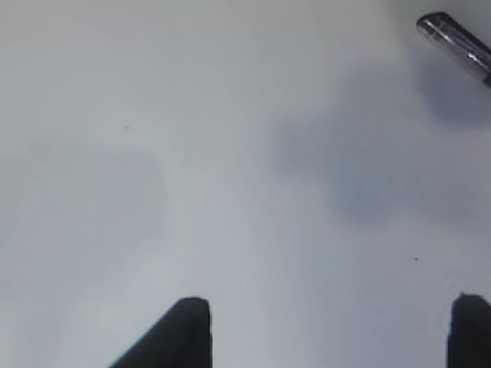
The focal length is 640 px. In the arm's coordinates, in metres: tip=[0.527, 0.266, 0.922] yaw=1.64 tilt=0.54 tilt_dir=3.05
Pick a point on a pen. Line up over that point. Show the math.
Pen: at (438, 26)
Going straight down, the gripper lands at: (291, 309)
Error right in the picture ≈ 0.063 m
Error up in the picture ≈ 0.122 m
Picture right, in the arm's axes = (cos(yaw), sin(yaw)) = (cos(1.64), sin(1.64)) = (-0.069, 0.998)
Picture up, in the arm's axes = (-sin(yaw), cos(yaw)) = (-0.998, -0.069)
Move = error right × picture right + error up × picture up = 0.063 × (-0.069, 0.998) + 0.122 × (-0.998, -0.069) = (-0.126, 0.054) m
Target = tip + move = (0.527, 0.266) + (-0.126, 0.054) = (0.401, 0.320) m
Distance to move = √((-0.126)² + 0.054²) = 0.137 m
Lined up before the move (within 0.02 m)? 0.137 ≥ 0.02, so no
